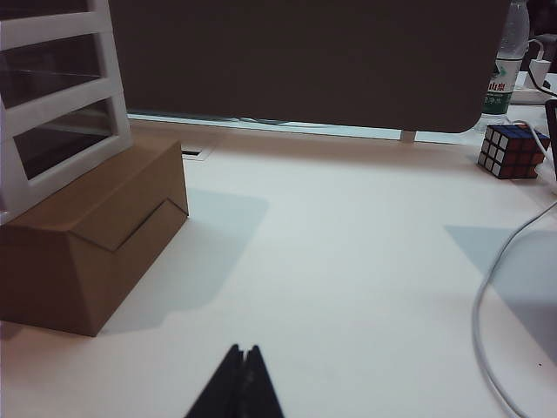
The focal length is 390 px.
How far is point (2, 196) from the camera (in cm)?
24.6
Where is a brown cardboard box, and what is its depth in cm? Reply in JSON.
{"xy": [76, 252], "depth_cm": 25.5}
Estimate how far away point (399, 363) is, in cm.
27.4
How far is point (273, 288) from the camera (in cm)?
33.7
